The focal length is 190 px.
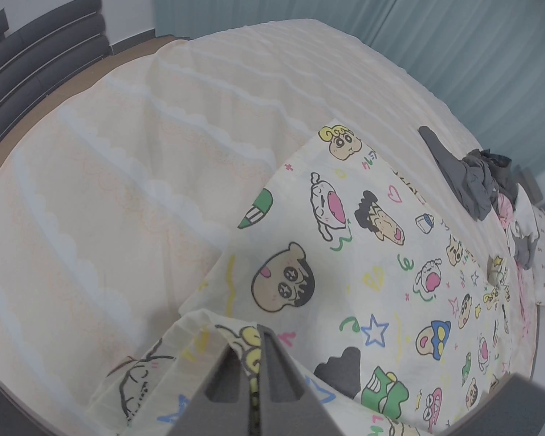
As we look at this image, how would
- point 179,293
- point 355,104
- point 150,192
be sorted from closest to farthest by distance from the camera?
point 179,293 < point 150,192 < point 355,104

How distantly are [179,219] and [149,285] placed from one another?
4.7cm

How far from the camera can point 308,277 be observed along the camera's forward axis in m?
0.122

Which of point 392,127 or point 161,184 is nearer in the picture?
point 161,184

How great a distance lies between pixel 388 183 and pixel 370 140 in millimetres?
71

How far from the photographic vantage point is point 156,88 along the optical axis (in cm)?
17.1

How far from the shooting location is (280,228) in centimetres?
13.1

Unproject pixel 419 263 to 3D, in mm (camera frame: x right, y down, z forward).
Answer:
(151, 43, 163)

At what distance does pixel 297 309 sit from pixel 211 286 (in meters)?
0.054

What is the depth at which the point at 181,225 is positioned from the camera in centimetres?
11.6

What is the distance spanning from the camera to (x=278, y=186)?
0.147 m

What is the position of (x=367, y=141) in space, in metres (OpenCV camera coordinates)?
(0.123, -0.099, 0.225)

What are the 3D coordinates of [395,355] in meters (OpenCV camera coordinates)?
(0.103, 0.108, 0.115)

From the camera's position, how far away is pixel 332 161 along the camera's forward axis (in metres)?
0.181

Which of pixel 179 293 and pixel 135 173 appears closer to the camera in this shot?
pixel 179 293

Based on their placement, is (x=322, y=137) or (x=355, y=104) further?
(x=355, y=104)

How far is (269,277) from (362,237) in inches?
3.56

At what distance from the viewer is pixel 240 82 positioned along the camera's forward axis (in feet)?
0.687

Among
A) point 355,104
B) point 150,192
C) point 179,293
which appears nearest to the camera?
point 179,293

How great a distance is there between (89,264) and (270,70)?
1.051ft

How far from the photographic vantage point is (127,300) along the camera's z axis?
0.282 ft

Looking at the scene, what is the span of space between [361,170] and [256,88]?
0.158 m

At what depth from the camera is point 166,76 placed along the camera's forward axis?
18.6 cm
